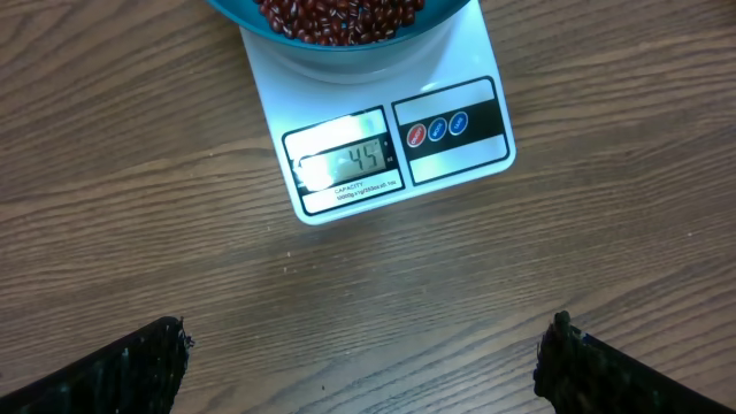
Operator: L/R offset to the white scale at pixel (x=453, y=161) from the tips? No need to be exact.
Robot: Right 2 inches
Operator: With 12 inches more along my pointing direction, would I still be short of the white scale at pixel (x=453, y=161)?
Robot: No
